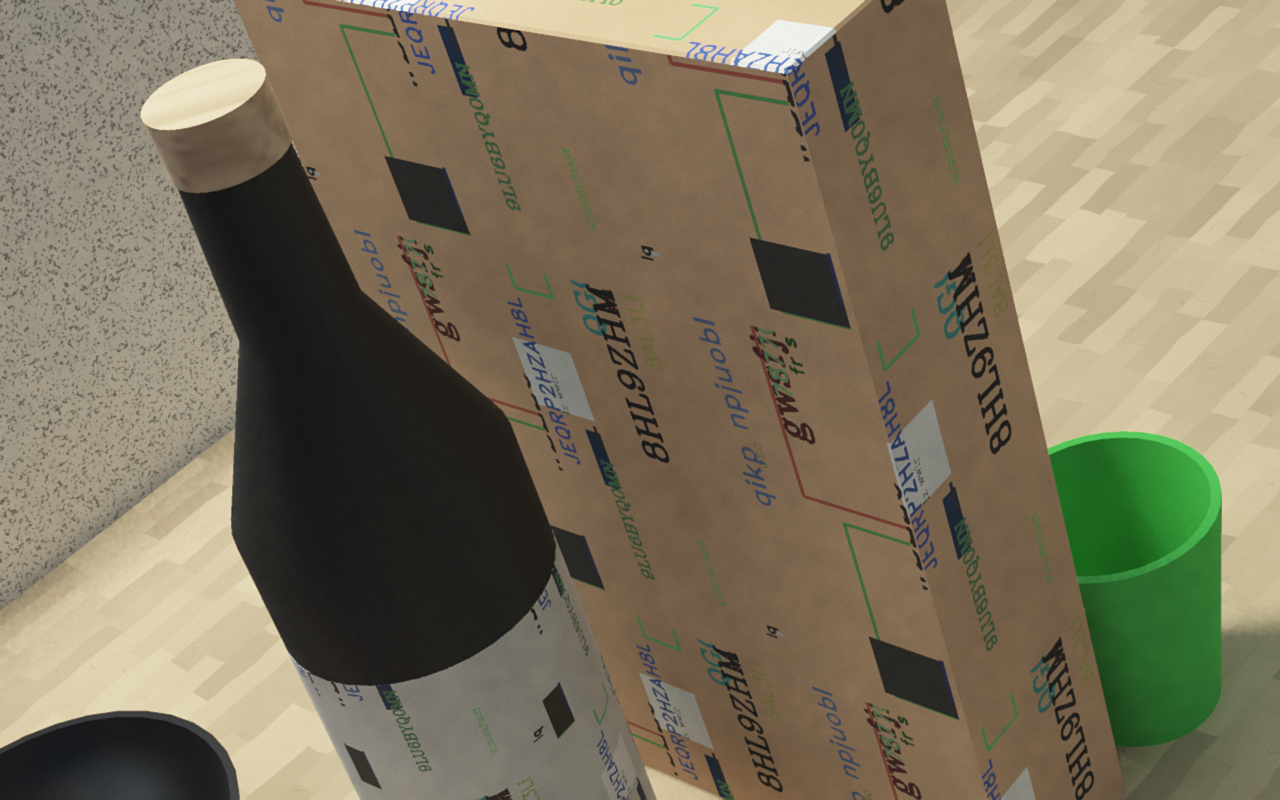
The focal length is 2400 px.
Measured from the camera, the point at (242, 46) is 0.957 meters away.
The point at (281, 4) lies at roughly 0.636 meters from the camera.
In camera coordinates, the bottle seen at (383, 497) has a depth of 0.577 meters.
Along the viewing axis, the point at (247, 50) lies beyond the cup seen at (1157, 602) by 0.282 meters.
